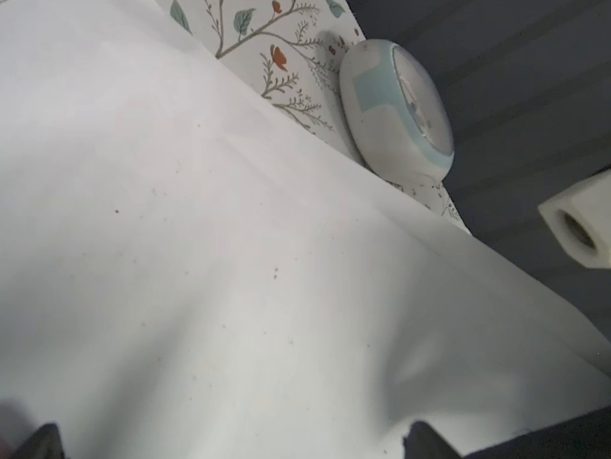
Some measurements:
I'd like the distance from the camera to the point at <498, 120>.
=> Around 444 millimetres.
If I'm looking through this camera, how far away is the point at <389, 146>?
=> Around 268 millimetres.
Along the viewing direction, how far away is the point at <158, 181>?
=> Around 140 millimetres.
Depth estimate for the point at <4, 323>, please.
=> Around 90 millimetres.
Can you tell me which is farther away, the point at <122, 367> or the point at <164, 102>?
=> The point at <164, 102>.
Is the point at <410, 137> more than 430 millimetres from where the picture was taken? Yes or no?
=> No.
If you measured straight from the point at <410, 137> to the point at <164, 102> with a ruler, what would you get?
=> Around 162 millimetres.
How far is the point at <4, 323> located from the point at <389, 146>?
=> Around 228 millimetres.
